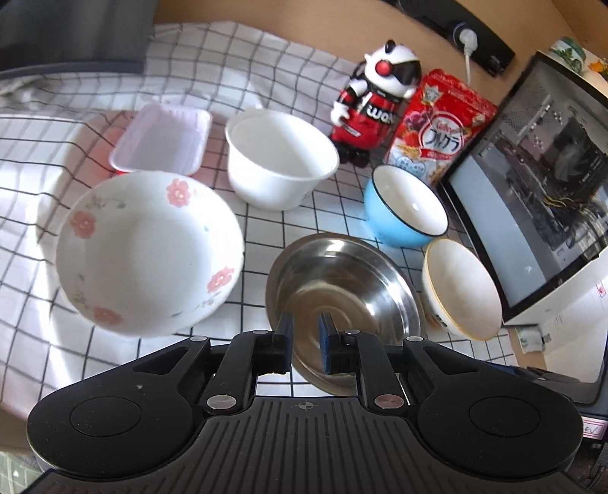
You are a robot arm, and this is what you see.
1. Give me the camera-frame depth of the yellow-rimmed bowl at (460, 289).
371 millimetres.
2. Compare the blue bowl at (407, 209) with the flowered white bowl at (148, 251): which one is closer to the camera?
The flowered white bowl.
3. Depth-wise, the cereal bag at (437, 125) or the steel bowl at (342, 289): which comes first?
The steel bowl.
